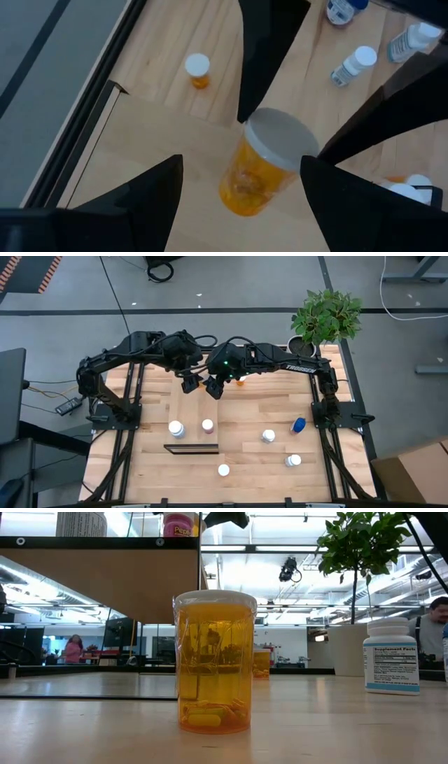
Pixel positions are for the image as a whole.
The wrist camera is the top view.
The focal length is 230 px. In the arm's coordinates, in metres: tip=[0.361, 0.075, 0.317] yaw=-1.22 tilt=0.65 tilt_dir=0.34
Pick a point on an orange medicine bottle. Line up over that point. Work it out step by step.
Orange medicine bottle: at (260, 171)
Where the gripper would land: (241, 174)
Offset right in the picture ≈ 0.010 m
Offset up in the picture ≈ 0.001 m
Picture right, in the arm's axes = (cos(yaw), sin(yaw)) = (cos(-1.22), sin(-1.22)) = (0.344, -0.939)
Picture up, in the arm's axes = (-sin(yaw), cos(yaw)) = (0.939, 0.344)
Move = offset right × picture right + offset up × picture up = 0.010 × (0.344, -0.939) + 0.001 × (0.939, 0.344) = (0.004, -0.009) m
New position = tip + move = (0.361, 0.075) + (0.004, -0.009) = (0.365, 0.066) m
Length of the move = √(0.004² + (-0.009)²) = 0.010 m
Lined up already (within 0.02 m)? 0.010 < 0.02, so yes
